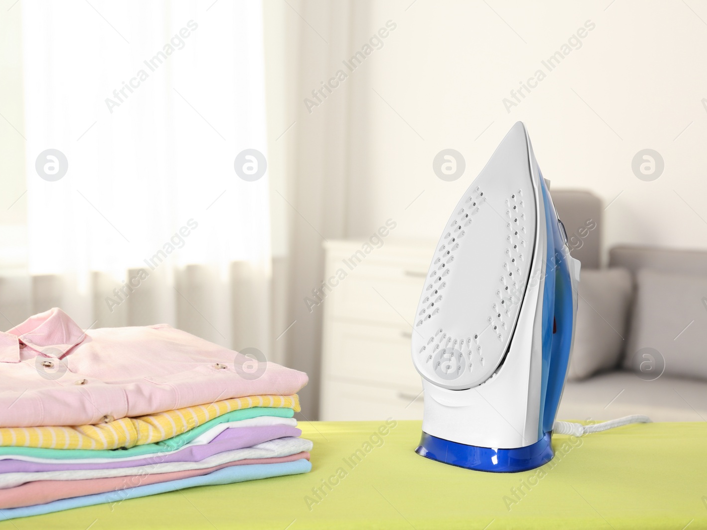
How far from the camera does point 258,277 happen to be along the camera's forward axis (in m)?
2.57

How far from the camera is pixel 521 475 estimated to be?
706mm

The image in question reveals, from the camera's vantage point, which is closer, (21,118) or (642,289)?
(21,118)

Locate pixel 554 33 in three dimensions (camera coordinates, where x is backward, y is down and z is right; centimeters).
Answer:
(-262, -87, 75)

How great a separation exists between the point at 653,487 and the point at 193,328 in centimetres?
188

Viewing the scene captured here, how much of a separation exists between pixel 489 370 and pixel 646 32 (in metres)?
2.20

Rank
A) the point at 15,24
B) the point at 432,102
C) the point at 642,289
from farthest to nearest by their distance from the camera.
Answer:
the point at 432,102, the point at 642,289, the point at 15,24

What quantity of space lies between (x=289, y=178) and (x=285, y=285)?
1.40ft

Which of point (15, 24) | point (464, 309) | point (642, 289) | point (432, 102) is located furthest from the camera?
point (432, 102)

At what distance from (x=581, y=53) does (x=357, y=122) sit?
3.16 ft

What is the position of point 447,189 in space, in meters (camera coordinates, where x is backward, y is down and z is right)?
(-2.87, -0.31, 0.39)

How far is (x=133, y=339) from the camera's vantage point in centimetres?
78

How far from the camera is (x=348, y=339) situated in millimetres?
2553

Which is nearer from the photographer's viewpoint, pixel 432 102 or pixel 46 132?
pixel 46 132

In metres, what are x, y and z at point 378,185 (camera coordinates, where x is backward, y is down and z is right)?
(-3.03, -0.35, 0.11)

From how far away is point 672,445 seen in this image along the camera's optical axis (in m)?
0.83

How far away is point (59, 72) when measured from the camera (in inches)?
75.6

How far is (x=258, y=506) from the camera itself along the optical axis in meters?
0.61

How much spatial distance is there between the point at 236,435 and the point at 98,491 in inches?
5.2

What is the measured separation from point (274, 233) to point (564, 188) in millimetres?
1113

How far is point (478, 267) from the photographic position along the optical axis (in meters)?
0.71

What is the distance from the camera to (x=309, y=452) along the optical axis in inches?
29.6

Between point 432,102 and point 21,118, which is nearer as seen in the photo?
point 21,118
